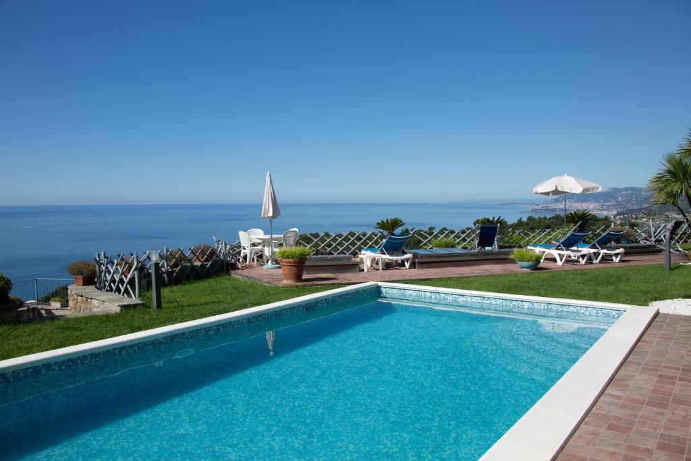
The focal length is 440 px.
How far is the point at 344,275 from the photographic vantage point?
360 inches

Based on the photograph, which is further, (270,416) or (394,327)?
(394,327)

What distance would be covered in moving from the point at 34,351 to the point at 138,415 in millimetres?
1617

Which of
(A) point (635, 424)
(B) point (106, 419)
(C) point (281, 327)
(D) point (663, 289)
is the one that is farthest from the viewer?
(D) point (663, 289)

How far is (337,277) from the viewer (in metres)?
8.88

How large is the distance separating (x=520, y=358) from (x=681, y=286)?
4475mm

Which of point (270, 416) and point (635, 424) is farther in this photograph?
point (270, 416)

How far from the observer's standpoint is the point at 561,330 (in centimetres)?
548

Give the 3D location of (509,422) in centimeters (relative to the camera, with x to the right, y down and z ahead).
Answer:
(121, 142, 326)

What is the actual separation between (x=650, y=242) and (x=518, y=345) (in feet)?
37.4

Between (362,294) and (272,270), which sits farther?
(272,270)

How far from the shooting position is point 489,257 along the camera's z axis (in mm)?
10758

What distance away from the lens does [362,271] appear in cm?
970

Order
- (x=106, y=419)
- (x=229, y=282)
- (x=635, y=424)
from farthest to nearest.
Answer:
(x=229, y=282)
(x=106, y=419)
(x=635, y=424)

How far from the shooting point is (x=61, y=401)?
11.6 ft

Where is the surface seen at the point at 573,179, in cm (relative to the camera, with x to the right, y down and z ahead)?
(605, -135, 1172)

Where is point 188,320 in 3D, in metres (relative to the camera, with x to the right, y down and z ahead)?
(-1.87, 1.08, 5.25)

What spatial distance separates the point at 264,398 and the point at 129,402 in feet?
3.56

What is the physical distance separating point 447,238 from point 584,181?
12.8 ft

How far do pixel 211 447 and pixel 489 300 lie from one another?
4.85 metres

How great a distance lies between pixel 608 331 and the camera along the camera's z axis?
447 centimetres

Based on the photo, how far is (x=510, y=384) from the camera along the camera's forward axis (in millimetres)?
3918

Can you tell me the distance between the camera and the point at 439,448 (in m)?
2.90
